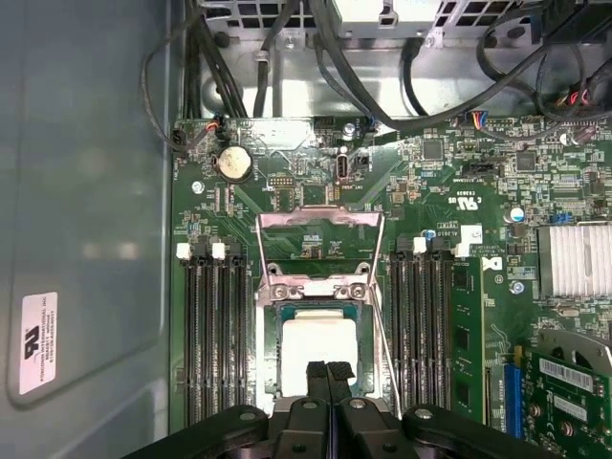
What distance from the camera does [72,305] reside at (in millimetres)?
140

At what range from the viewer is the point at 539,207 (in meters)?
0.233

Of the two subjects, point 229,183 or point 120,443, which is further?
point 229,183

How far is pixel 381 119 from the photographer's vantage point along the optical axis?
21.4 centimetres

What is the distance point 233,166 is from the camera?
0.231m

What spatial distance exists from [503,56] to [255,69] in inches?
6.63

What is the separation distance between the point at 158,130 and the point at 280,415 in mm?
162

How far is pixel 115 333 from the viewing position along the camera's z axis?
0.171 m

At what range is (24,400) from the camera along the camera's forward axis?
116 millimetres

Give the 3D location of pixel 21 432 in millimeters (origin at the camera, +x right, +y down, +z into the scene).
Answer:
(-87, 61, 115)

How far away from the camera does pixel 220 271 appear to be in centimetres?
22.7

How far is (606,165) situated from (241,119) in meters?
0.230

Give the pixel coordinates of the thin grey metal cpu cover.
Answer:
[319,215]

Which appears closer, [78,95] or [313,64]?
[78,95]

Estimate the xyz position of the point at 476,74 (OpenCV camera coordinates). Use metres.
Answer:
(0.116, -0.107, 0.253)

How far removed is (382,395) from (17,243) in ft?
0.647

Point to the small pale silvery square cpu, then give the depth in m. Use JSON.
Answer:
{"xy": [316, 346], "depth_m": 0.220}

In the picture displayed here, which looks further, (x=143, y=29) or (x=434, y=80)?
(x=434, y=80)

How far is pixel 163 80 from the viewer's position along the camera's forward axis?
229 mm
